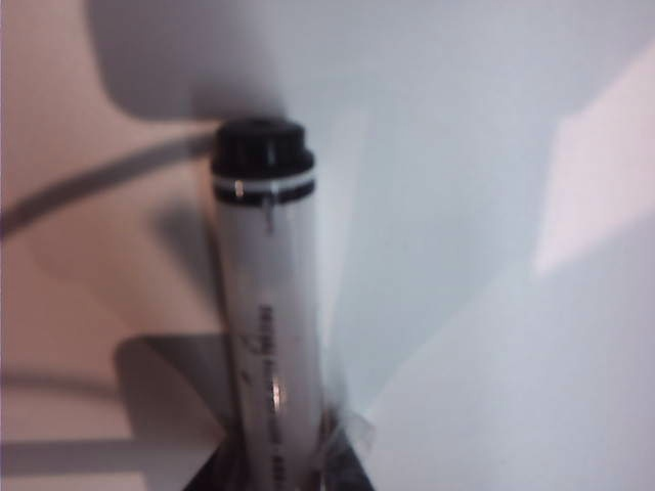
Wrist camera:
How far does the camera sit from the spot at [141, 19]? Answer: About 6.7 cm.
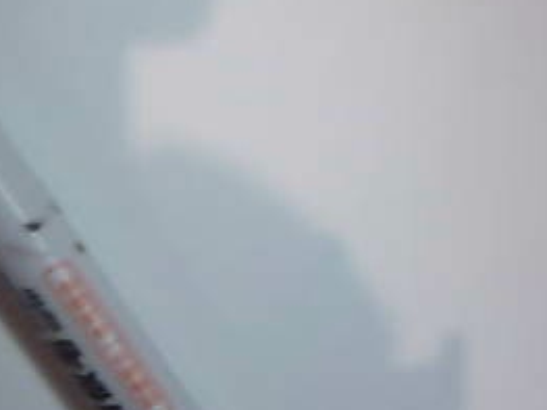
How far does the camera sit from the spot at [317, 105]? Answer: About 18.7 cm.
